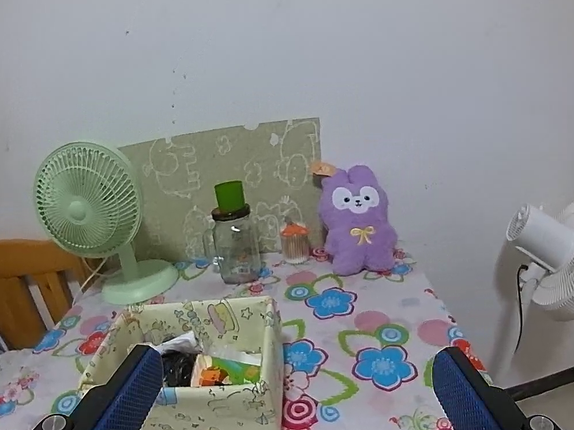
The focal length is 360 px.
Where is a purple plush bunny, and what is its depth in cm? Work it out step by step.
Position in the image: (352, 206)
Edge pixels: (326, 225), (387, 215)
Apparent size = √((387 − 326)² + (225 − 215)²) = 62 px
Physical size ≈ 12.0 cm
Distance = focal length × physical size / apparent size = 360 × 12.0 / 62 = 69.7 cm
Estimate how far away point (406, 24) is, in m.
0.61
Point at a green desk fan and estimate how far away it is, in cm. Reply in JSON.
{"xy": [86, 188], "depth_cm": 50.4}
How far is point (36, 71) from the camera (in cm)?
60.3
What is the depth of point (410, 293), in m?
0.57
